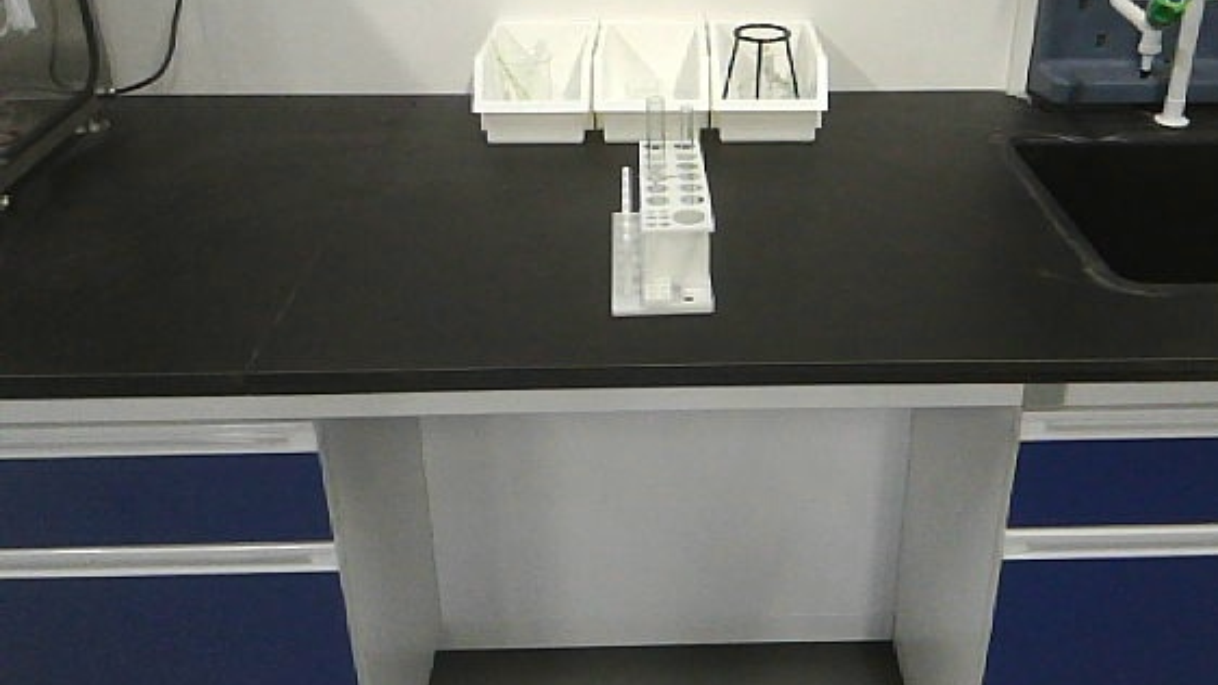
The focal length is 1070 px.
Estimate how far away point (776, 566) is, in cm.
154.8
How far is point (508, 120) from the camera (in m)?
1.411
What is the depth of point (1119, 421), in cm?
104.3
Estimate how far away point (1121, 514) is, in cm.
108.0
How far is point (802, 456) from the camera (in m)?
1.461
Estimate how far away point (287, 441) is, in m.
1.025
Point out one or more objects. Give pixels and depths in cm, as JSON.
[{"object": "white gooseneck lab faucet", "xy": [1160, 3], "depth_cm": 124.8}, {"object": "white test tube rack", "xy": [662, 252], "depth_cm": 105.3}, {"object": "black metal tripod stand", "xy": [750, 33], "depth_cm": 157.3}]
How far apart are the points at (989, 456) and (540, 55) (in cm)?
85.3
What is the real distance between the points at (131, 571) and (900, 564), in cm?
100.1
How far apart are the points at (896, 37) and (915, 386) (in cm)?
74.8
